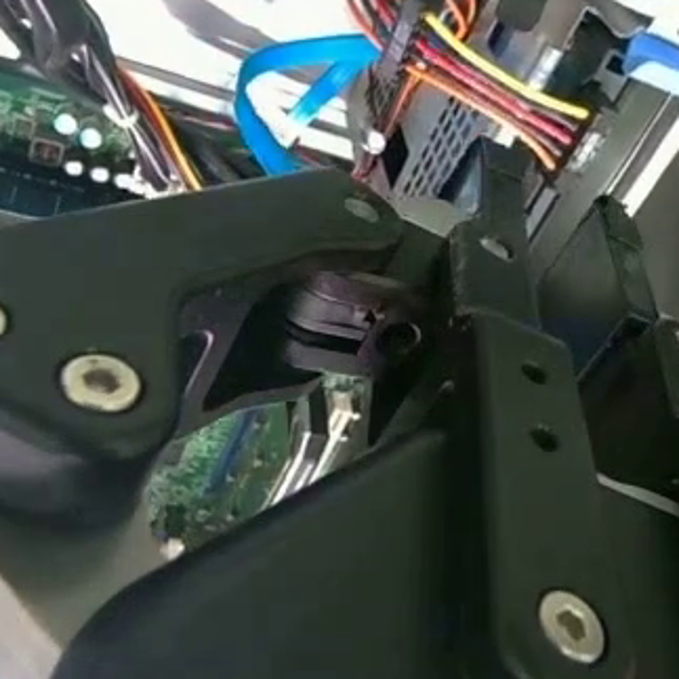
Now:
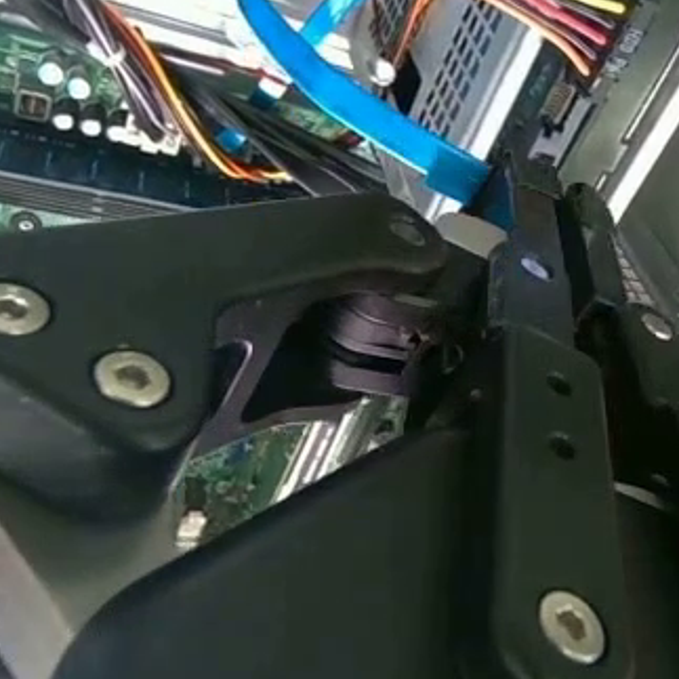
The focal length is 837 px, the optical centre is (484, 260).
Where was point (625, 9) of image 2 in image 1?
[588, 115]
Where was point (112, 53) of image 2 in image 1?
[126, 116]
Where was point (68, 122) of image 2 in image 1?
[78, 168]
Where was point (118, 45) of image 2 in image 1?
[132, 108]
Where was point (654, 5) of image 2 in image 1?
[613, 113]
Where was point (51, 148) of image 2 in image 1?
[61, 191]
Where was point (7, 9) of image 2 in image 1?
[30, 64]
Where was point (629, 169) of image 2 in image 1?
hidden
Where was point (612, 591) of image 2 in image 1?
on the gripper
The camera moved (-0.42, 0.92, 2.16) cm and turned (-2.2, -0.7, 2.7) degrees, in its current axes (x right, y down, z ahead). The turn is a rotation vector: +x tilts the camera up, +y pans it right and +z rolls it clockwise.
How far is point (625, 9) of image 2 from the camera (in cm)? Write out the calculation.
Same point in image 1: (588, 115)
Lens distortion: small
Without the rotation = (588, 115) rotated by (2.2, 0.7, -2.7) degrees = (591, 76)
Parallax in y = 76 - 9 = 67 px
Pixels from centre = 76 - 260 = -184 px
Depth = (focal length * move down - pixels from centre * move ahead) / parallax = (837 * 0.92 - (-184) * 2.16) / 67 = (770.04 - (-397.44)) / 67 = 1167.48 / 67 = 17.4 cm
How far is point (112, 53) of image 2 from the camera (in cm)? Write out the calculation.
Same point in image 1: (126, 116)
Lens distortion: small
Without the rotation = (126, 116) rotated by (2.2, 0.7, -2.7) degrees = (128, 100)
Parallax in y = 100 - 53 = 47 px
Pixels from centre = 100 - 260 = -160 px
Depth = (focal length * move down - pixels from centre * move ahead) / parallax = (837 * 0.92 - (-160) * 2.16) / 47 = (770.04 - (-345.6)) / 47 = 1115.64 / 47 = 23.7 cm
